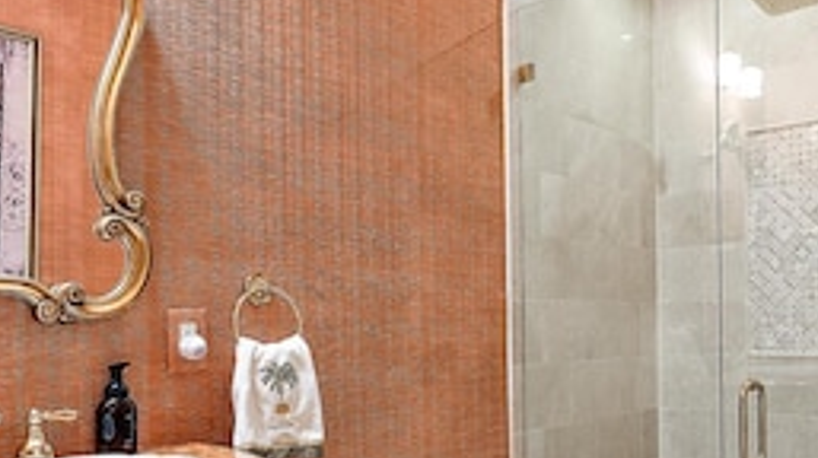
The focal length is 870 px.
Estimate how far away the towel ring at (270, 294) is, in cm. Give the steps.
Endpoints: (231, 315), (303, 314)
Actual span ≈ 16.0 cm
Apparent span = √((303 - 231)² + (315 - 314)²) = 72 px
Distance from the camera = focal length · actual span / apparent span = 870 · 16.0 / 72 = 193.3 cm
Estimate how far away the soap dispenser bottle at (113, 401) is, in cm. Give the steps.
Endpoints: (116, 361), (116, 453)
Actual span ≈ 17.6 cm
Apparent span = 453 - 361 = 92 px
Distance from the camera = focal length · actual span / apparent span = 870 · 17.6 / 92 = 166.4 cm
